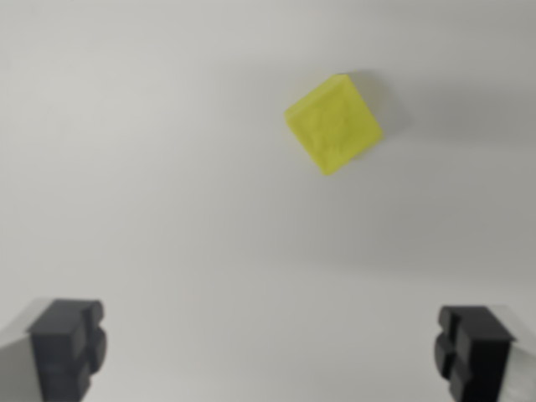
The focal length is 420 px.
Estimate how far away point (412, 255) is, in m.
0.399
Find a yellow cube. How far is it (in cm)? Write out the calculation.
Location: (332, 121)
Endpoints: (303, 145), (364, 102)
Apparent size = sqrt((364 - 303)^2 + (145 - 102)^2) = 75 px
True size: about 5.3 cm
Distance = focal length * true size / apparent size = 420 * 5.3 / 75 = 29.7 cm
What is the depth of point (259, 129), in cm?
36.2
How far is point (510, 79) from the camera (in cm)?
35.4
